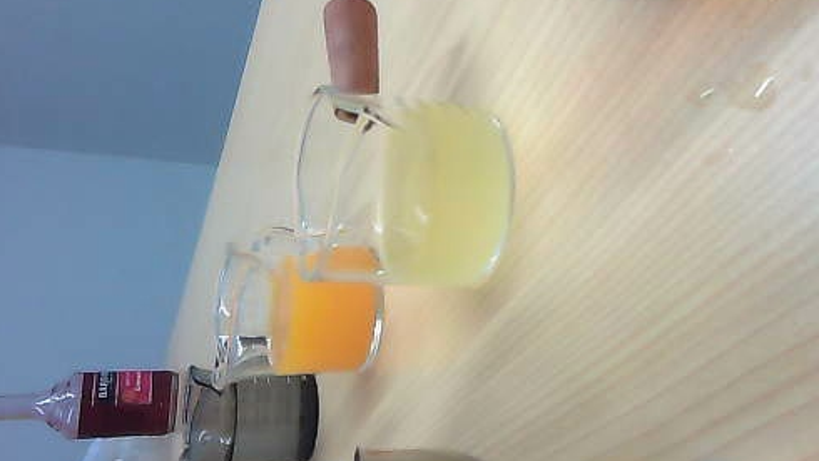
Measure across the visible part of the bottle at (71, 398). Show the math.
Actual size ≈ 8.3 cm
Edges: (70, 376), (73, 438)
Apparent size = √((73 − 70)² + (438 − 376)²) = 62 px
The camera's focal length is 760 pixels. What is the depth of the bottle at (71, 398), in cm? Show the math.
Depth = focal length × actual size ÷ apparent size = 760 × 8.3 ÷ 62 = 101.7 cm
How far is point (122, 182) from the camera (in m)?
2.608
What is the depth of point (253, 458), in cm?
39.3
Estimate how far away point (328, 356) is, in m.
0.321
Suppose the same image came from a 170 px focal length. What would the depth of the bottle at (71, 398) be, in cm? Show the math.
Depth = focal length × actual size ÷ apparent size = 170 × 8.3 ÷ 62 = 22.8 cm
